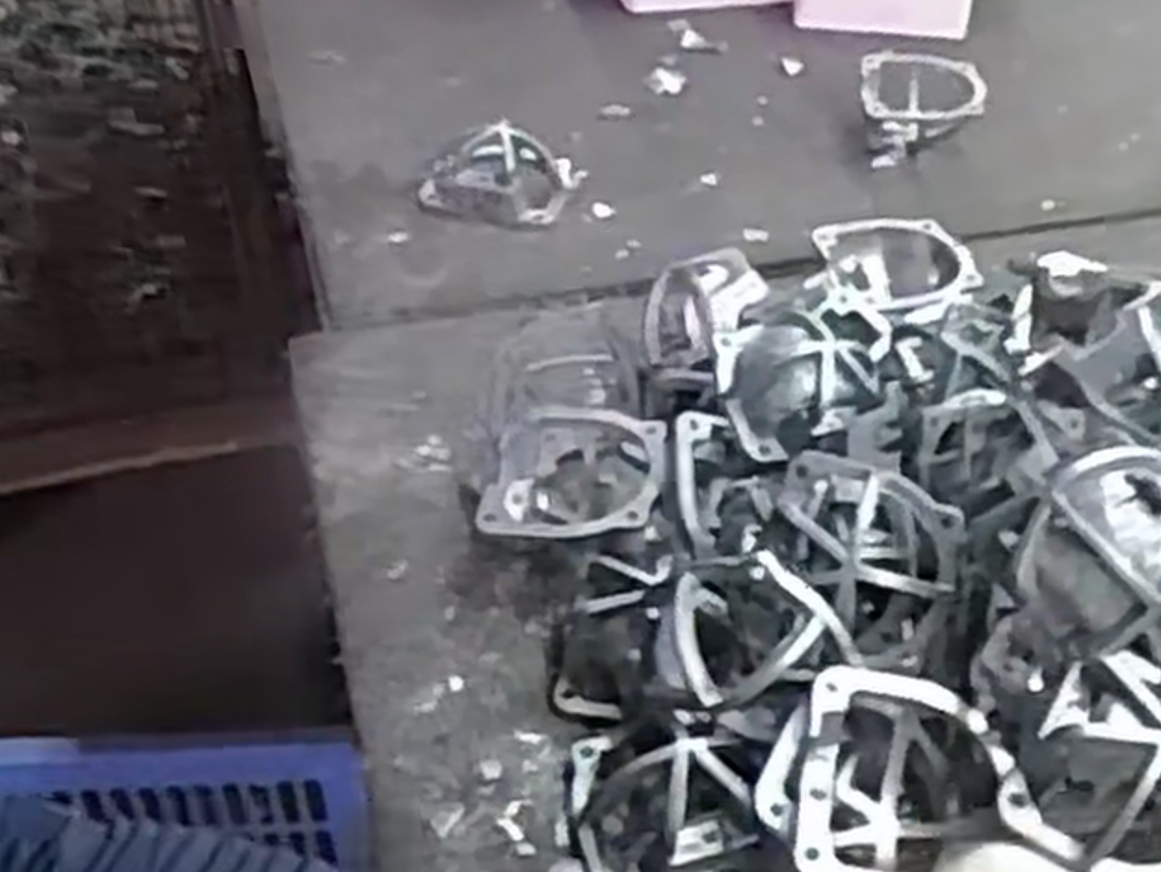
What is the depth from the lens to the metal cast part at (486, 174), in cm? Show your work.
Edges: (417, 187), (576, 187)
Real size across the view ~ 9.6 cm
Size in the image = 576 - 417 = 159 px
Focal length ~ 1480 px
Distance = focal length * real size / size in the image = 1480 * 9.6 / 159 = 89.4 cm
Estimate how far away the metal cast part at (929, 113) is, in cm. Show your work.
Edges: (859, 101), (987, 101)
Real size across the view ~ 8.5 cm
Size in the image = 987 - 859 = 128 px
Distance = focal length * real size / size in the image = 1480 * 8.5 / 128 = 98.3 cm
